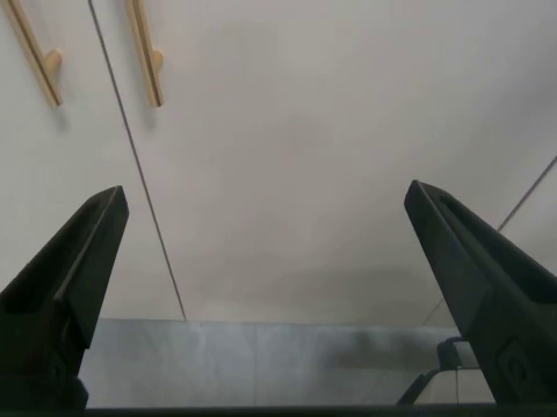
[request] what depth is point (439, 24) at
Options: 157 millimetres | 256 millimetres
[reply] 256 millimetres
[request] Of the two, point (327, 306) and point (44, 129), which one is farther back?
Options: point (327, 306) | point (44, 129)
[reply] point (327, 306)
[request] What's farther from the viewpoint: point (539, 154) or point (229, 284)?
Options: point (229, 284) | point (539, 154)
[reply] point (229, 284)
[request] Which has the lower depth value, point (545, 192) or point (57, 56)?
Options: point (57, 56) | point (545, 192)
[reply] point (57, 56)
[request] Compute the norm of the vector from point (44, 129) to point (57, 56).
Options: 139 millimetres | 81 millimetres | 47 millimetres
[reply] 81 millimetres
